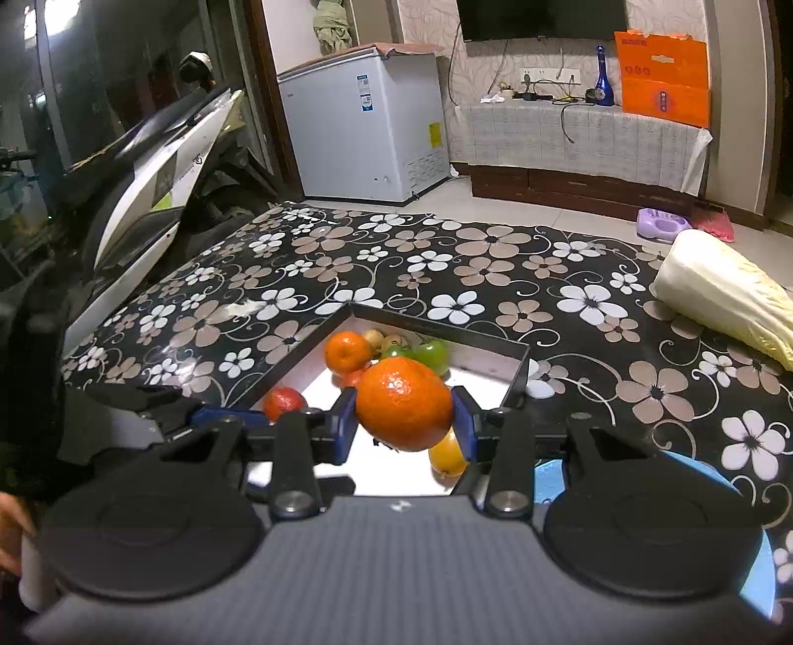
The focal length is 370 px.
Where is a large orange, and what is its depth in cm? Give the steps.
Pixel: (403, 404)
Edges: (385, 443), (424, 365)
Size in the image = √((424 − 385)² + (443 − 365)²) = 87 px
Actual size ≈ 3.1 cm
Depth = focal length × actual size / size in the image = 370 × 3.1 / 87 = 13.2 cm
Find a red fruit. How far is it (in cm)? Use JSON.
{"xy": [282, 399], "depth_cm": 26.2}
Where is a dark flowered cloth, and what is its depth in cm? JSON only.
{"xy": [615, 354], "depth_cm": 28.2}
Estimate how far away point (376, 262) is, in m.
0.486
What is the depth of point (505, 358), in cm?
26.7
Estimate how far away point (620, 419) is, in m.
0.230
